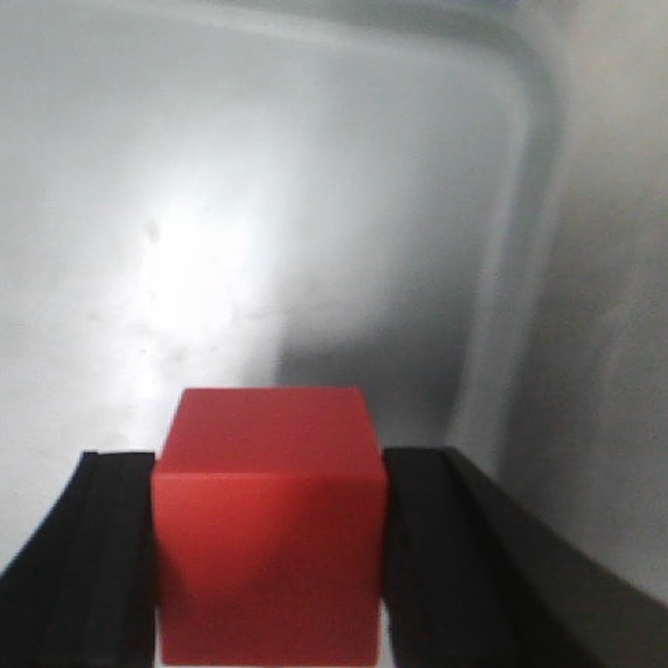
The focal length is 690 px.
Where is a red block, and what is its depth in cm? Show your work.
Position in the image: (270, 476)
Edge pixels: (155, 526), (382, 526)
Size in the image = 382 - 155 = 227 px
Physical size ≈ 3.3 cm
Depth = focal length · physical size / size in the image = 690 · 3.3 / 227 = 10.0 cm
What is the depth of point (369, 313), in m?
0.225
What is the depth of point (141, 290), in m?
0.232
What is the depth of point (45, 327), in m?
0.236
